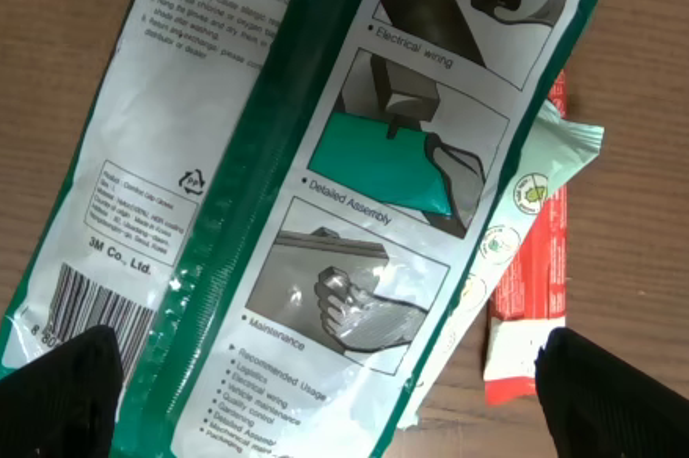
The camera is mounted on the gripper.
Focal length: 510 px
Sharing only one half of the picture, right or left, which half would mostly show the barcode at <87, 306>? left
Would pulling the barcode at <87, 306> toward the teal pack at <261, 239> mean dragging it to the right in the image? yes
